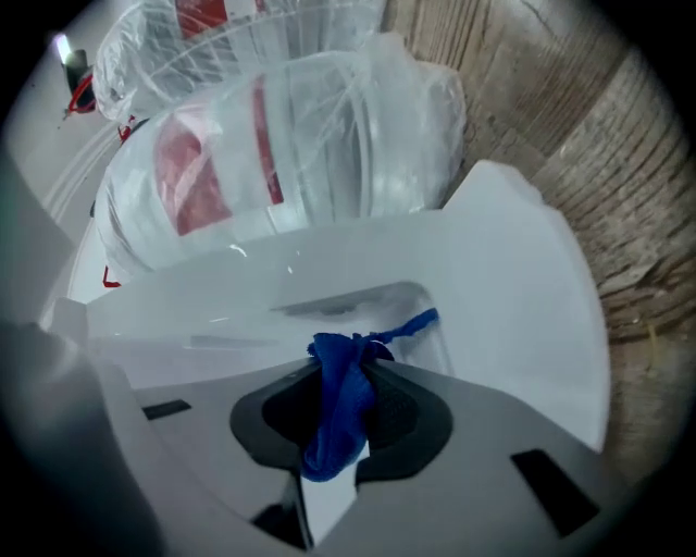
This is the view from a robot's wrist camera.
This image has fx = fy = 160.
Of pixel (446, 168) and pixel (343, 148), the one in front from the camera's view is pixel (343, 148).
Looking through the camera, pixel (405, 151) is about 104 millimetres away.
The offset in depth of pixel (308, 193) relative to pixel (371, 381) is 25 millimetres.
